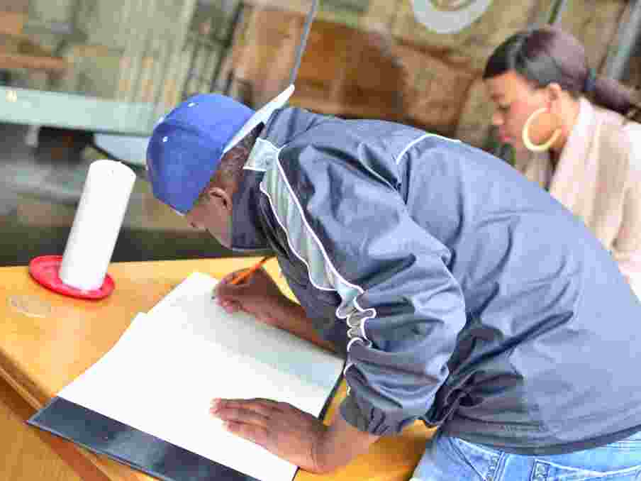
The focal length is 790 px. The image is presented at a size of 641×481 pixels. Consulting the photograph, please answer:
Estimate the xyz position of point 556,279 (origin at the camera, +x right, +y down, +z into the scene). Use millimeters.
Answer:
(297, 49, 993)

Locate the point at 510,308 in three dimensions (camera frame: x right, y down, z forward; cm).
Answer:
(24, 8, 98)

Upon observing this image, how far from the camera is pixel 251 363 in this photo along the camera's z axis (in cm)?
126

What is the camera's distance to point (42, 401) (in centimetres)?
105

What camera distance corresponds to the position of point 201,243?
6.92 ft

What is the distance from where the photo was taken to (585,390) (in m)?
1.02

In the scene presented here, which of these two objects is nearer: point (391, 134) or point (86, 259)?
point (391, 134)

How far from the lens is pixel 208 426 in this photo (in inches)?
41.6

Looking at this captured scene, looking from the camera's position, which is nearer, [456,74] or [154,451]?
[154,451]

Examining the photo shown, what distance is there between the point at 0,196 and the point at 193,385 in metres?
0.74

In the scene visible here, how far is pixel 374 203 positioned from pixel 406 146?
138mm

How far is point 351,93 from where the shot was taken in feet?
7.57

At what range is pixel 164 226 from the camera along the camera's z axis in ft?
6.51

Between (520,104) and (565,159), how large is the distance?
211 millimetres

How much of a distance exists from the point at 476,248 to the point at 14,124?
1.01 metres

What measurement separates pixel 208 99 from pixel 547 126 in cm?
121

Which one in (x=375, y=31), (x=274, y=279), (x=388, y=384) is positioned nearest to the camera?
(x=388, y=384)

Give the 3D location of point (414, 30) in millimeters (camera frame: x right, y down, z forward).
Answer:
(285, -638, 2394)

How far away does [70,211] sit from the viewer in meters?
1.75

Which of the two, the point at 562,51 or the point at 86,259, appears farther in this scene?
the point at 562,51

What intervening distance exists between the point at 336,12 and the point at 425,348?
4.67ft

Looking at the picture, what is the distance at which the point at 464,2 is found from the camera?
250 centimetres

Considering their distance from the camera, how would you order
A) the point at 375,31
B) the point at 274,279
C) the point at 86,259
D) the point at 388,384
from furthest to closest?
the point at 375,31
the point at 274,279
the point at 86,259
the point at 388,384
